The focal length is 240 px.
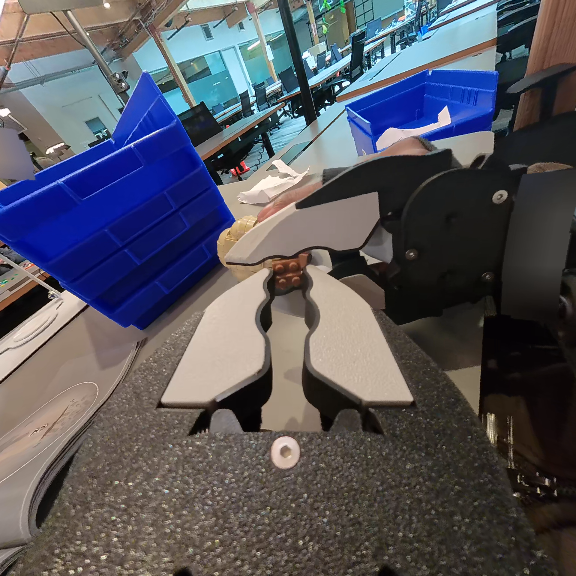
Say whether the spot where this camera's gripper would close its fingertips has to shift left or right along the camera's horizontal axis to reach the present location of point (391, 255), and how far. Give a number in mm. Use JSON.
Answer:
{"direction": "right", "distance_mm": 64}

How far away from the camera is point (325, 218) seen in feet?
0.407

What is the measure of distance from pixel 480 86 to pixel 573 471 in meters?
0.609

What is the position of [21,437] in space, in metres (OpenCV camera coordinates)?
(-0.258, 0.145, 0.234)

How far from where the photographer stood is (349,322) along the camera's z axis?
89 mm

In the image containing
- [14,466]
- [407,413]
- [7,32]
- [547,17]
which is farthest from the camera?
[7,32]

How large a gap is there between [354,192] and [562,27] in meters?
1.581

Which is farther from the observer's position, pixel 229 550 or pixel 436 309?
pixel 436 309

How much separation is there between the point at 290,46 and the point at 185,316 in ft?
4.792

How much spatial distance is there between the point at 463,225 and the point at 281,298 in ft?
0.329

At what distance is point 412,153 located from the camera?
0.421 ft

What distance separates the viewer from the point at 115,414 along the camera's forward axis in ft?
0.198

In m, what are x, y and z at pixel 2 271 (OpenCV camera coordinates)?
(-2.027, -0.114, 1.714)

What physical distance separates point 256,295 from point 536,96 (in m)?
1.685

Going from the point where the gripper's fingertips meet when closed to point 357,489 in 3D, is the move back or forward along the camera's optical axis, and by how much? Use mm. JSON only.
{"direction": "back", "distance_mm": 99}

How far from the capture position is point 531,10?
1435mm

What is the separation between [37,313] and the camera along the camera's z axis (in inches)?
19.63

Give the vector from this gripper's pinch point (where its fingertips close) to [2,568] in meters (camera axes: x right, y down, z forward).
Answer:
(-0.177, 0.184, 0.006)

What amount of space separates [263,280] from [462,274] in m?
0.104

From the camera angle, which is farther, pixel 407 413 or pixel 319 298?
pixel 319 298

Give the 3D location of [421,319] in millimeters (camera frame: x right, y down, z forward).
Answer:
(106, 25, 192)

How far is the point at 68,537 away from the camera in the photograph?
0.137ft

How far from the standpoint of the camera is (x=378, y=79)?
1383 millimetres

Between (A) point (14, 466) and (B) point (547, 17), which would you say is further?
(B) point (547, 17)

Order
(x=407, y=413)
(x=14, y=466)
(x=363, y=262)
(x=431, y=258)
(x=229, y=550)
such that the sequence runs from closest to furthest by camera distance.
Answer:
(x=229, y=550), (x=407, y=413), (x=431, y=258), (x=363, y=262), (x=14, y=466)

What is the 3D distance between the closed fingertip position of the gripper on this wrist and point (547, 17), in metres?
1.608

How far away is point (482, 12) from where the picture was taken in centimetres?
280.5
